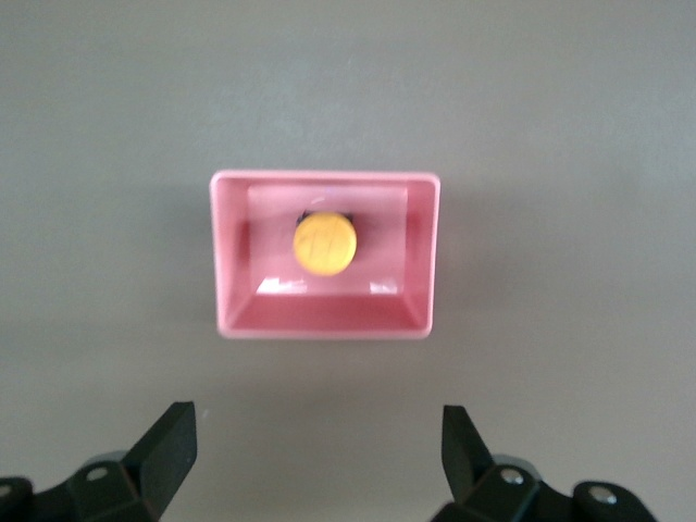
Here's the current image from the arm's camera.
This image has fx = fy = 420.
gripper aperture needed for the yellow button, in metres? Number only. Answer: 0.038
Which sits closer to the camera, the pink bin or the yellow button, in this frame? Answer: yellow button
